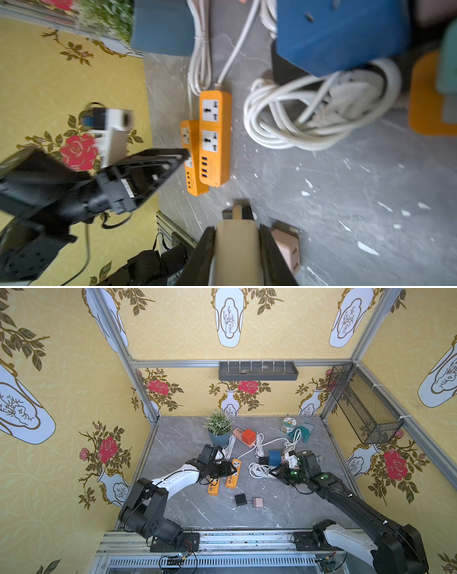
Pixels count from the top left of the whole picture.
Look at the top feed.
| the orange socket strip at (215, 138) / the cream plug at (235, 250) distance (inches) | 8.4 |
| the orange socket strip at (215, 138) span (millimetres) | 161 |
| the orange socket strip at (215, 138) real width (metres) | 0.060 |
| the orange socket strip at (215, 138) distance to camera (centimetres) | 28.2 |
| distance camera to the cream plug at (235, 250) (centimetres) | 7.9 |
